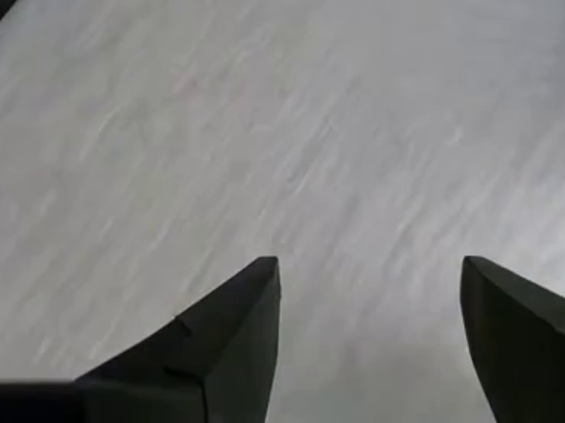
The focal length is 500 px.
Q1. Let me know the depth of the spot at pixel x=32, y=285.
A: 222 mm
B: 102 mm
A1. A

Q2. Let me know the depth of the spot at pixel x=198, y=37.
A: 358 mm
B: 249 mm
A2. B

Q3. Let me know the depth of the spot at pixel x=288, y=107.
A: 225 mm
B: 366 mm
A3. A

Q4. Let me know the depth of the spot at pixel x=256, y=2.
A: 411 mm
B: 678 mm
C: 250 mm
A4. C

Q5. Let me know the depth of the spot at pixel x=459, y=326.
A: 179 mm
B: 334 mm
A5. A

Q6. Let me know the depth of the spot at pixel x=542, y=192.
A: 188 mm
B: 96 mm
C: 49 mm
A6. A

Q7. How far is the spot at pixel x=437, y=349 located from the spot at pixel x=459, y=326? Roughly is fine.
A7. 12 mm

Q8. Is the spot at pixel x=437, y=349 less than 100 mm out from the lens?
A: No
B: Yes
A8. A

